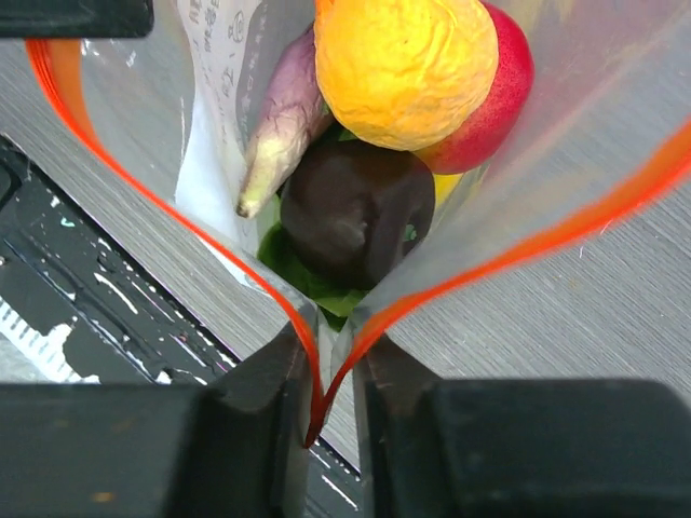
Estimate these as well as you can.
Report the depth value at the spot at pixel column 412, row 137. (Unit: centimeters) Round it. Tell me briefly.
Roughly 14 cm.

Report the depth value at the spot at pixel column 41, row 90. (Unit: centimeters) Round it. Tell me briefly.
Roughly 35 cm.

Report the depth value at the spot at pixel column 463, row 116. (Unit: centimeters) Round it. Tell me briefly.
Roughly 14 cm.

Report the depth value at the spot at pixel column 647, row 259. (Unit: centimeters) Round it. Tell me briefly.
Roughly 30 cm.

